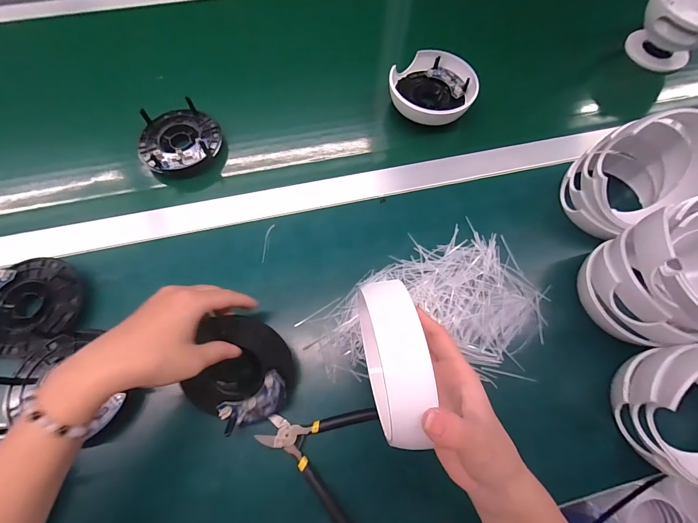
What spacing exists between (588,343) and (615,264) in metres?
0.089

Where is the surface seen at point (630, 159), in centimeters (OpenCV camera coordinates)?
(35.0, -12.8, 40.7)

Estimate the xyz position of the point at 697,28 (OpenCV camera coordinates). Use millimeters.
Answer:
(479, -321, 449)

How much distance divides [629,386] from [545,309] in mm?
96

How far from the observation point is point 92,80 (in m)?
0.877

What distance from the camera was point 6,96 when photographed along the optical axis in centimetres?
76.1

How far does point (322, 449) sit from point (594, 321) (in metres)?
0.313

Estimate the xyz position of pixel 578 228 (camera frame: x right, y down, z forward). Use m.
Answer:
(0.279, -0.040, 0.398)

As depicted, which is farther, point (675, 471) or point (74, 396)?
point (675, 471)

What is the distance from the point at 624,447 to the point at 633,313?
129mm

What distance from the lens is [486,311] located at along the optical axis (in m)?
0.353

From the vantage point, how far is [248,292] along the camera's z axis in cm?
35.1

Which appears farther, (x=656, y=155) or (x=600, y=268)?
(x=656, y=155)

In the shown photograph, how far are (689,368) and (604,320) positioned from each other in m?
0.079

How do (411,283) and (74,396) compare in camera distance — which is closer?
(74,396)

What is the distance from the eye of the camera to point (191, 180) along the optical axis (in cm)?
43.1

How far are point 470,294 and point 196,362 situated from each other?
0.905 ft

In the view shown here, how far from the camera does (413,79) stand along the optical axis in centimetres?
47.6

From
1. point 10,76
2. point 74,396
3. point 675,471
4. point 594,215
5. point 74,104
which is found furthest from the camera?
point 74,104

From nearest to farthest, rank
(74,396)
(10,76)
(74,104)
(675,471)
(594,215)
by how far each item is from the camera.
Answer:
(74,396) → (675,471) → (594,215) → (10,76) → (74,104)

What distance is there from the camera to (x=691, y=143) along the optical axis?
355 millimetres

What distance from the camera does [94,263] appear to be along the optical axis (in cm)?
36.2

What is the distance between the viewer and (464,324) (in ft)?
1.131
